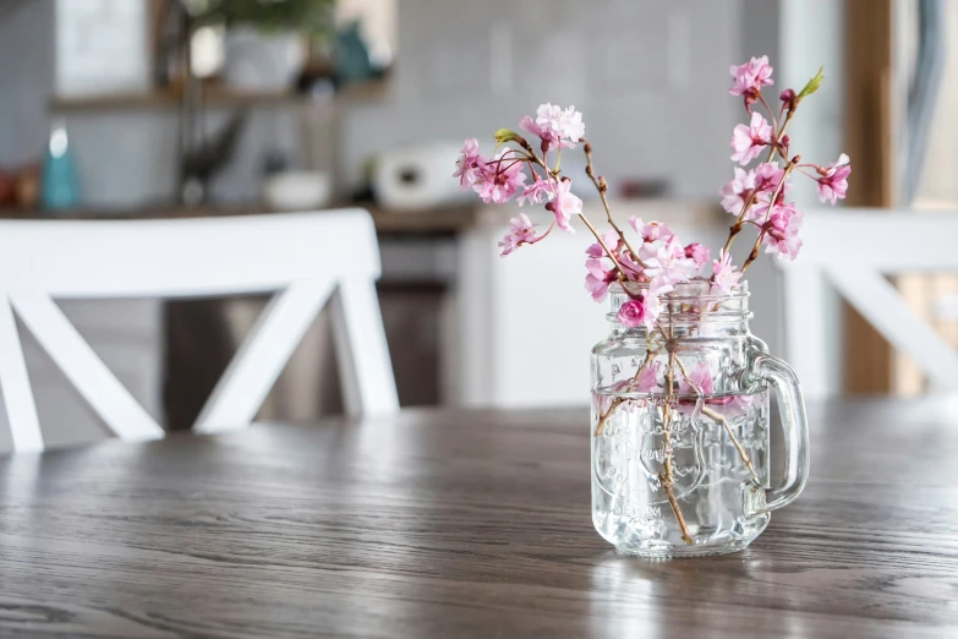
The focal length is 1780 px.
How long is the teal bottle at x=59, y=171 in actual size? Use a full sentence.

In the real world, the longest dimension of the teal bottle at x=59, y=171 is about 180 millimeters.

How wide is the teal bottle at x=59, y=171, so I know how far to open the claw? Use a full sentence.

The span of the teal bottle at x=59, y=171 from edge to edge is 66 millimeters.

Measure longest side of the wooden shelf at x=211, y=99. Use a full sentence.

Based on the photo, the length of the wooden shelf at x=211, y=99 is estimated at 698 millimeters.

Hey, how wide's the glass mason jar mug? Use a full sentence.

Width-wise, the glass mason jar mug comes in at 106 millimeters.

